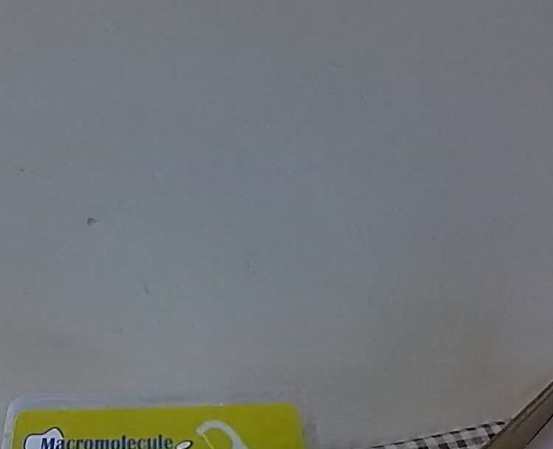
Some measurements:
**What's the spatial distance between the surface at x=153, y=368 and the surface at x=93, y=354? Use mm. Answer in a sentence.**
The vector from the surface at x=153, y=368 to the surface at x=93, y=354 has a length of 37 mm.

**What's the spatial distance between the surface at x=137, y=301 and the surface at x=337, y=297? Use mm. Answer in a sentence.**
The vector from the surface at x=137, y=301 to the surface at x=337, y=297 has a length of 119 mm.

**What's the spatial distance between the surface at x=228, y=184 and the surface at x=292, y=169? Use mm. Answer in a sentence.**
The vector from the surface at x=228, y=184 to the surface at x=292, y=169 has a length of 36 mm.

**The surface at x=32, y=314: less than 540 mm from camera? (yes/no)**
yes

